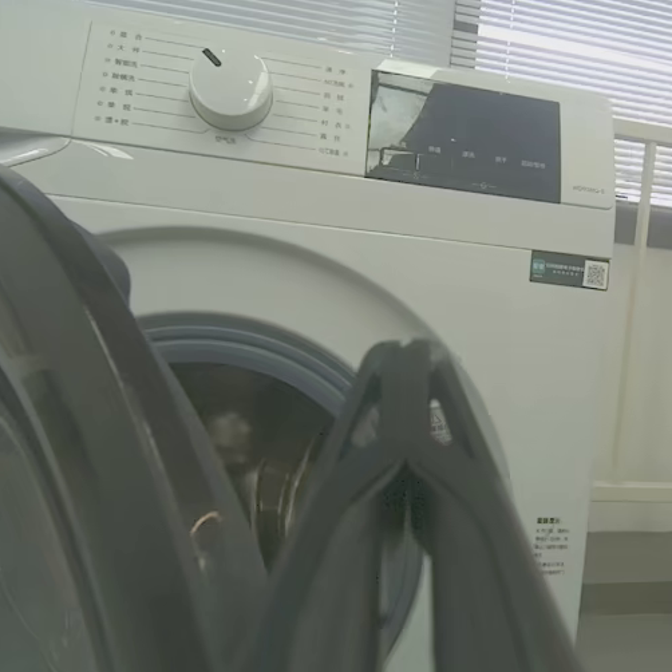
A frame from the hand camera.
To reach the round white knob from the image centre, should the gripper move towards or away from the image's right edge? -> away from
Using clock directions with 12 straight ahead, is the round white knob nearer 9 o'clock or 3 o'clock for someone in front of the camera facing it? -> 3 o'clock
